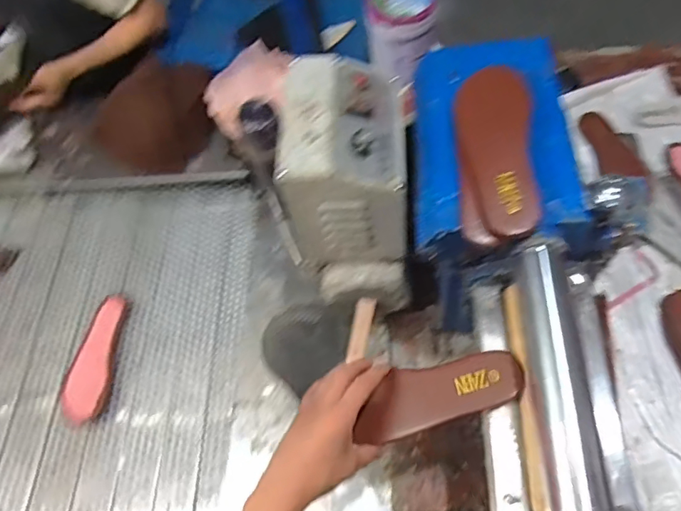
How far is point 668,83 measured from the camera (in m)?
0.978

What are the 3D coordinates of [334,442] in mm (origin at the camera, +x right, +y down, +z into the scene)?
(-5, 180, 476)

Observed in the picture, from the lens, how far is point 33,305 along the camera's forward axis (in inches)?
37.60

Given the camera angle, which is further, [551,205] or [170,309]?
[170,309]

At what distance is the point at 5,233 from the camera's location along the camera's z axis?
1034 millimetres

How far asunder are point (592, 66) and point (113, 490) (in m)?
1.265

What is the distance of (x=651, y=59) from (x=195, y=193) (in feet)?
3.508

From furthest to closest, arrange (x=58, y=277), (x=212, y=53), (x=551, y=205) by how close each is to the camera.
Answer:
(x=212, y=53) > (x=58, y=277) > (x=551, y=205)

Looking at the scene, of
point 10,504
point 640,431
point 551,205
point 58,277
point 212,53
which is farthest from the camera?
point 212,53

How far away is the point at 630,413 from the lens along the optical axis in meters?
0.692

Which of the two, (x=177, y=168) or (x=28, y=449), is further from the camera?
(x=177, y=168)

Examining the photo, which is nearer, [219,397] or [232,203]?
[219,397]

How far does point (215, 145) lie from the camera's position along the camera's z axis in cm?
105.3

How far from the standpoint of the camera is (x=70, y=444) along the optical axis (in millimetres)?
843

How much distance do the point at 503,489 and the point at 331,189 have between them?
357 mm

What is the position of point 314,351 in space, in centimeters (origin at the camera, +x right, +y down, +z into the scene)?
(-4.2, 16.1, 83.1)

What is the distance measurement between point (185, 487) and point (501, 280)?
1.949 ft

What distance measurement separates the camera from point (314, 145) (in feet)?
1.814

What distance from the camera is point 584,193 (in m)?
0.502

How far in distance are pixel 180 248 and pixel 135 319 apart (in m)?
0.160

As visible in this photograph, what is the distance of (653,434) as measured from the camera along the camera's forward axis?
67.7cm

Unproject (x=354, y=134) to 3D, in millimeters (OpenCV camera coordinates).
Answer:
(17, -137, 559)

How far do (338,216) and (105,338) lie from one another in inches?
21.51
